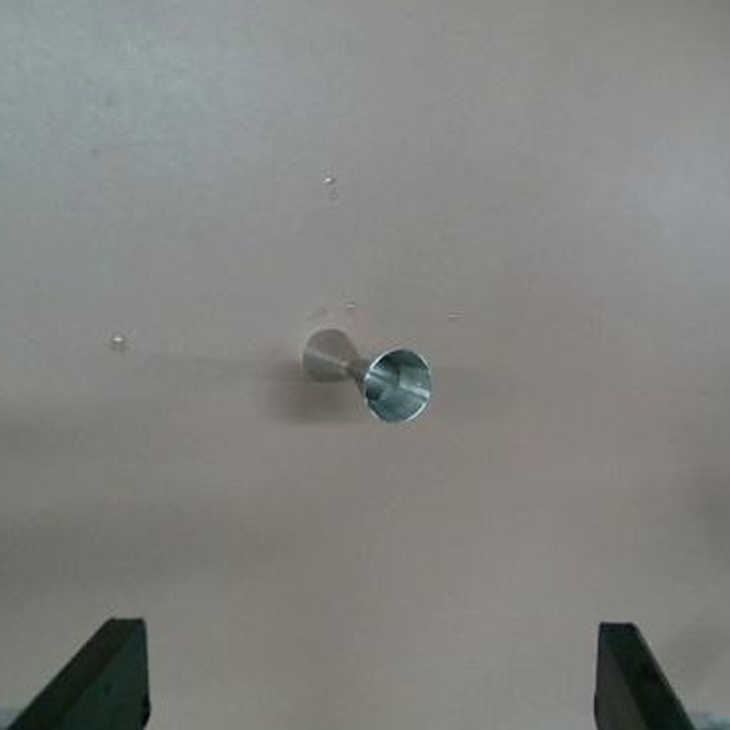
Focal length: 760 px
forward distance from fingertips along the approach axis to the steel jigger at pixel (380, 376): 12.9 in
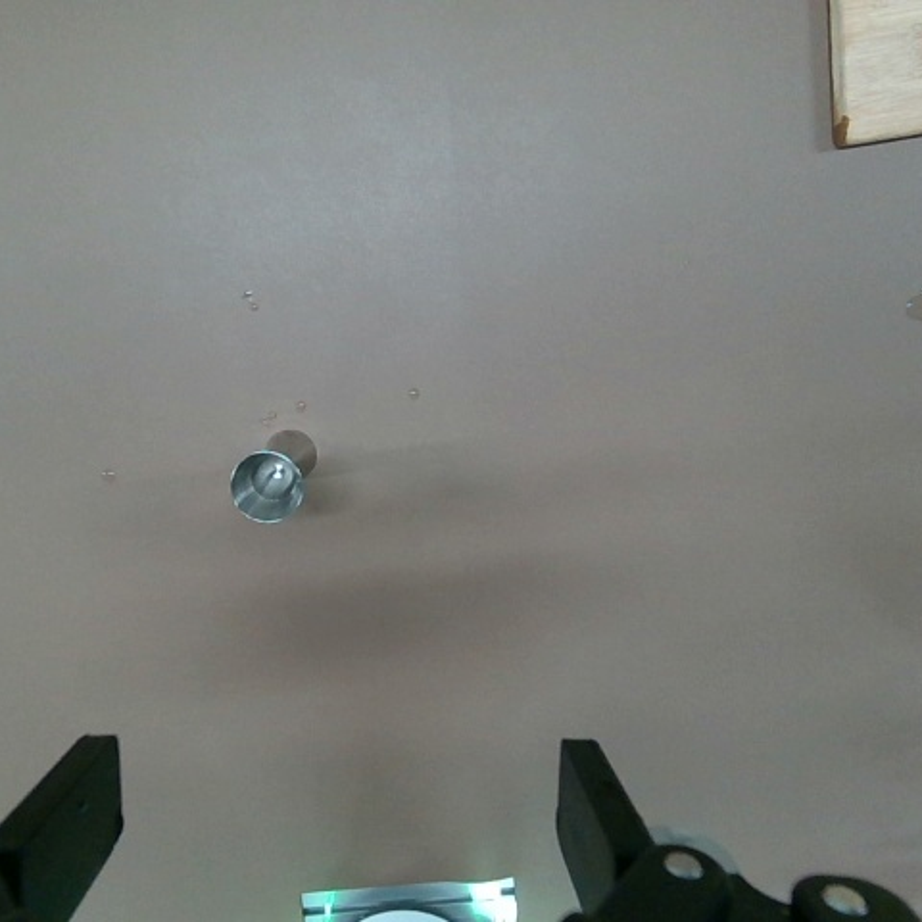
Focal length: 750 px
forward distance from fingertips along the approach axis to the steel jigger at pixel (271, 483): 13.2 in
